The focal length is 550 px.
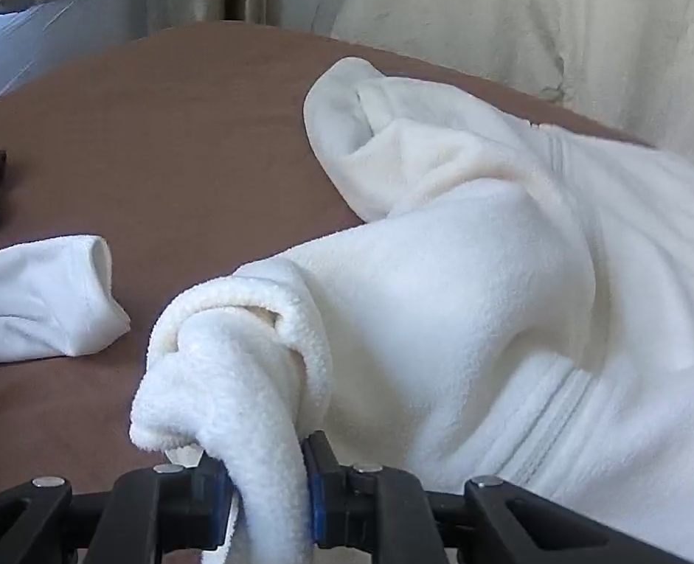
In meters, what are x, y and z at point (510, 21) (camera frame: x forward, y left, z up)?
(0.754, -0.259, 0.397)

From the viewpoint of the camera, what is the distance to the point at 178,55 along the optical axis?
569 millimetres

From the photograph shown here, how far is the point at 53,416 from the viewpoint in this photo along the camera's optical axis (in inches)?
8.73

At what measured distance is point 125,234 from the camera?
0.33 metres

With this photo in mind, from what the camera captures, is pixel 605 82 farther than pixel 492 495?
Yes

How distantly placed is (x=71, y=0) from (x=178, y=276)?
2.848 feet

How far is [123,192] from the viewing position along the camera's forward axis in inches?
14.16

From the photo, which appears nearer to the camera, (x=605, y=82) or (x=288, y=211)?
(x=288, y=211)

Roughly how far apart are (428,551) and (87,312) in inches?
8.32

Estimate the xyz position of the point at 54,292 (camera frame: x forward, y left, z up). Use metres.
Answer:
(0.241, 0.140, -0.003)

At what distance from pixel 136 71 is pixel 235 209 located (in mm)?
284

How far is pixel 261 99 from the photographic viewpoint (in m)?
0.49

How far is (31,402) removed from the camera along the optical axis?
0.736 feet

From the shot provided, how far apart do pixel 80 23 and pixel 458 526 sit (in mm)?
1111

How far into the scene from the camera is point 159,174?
0.38 metres

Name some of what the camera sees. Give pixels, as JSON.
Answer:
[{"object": "cream fleece jacket", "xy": [588, 318]}]

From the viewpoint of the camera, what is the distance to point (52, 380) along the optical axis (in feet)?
0.78

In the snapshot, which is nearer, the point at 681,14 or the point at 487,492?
the point at 487,492
